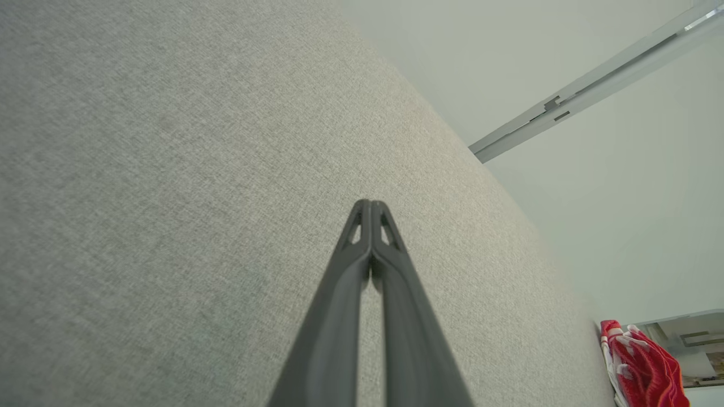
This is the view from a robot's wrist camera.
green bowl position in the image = Not in the image.
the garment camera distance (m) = 0.365
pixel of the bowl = No bowl visible.
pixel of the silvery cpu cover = Not in the image.
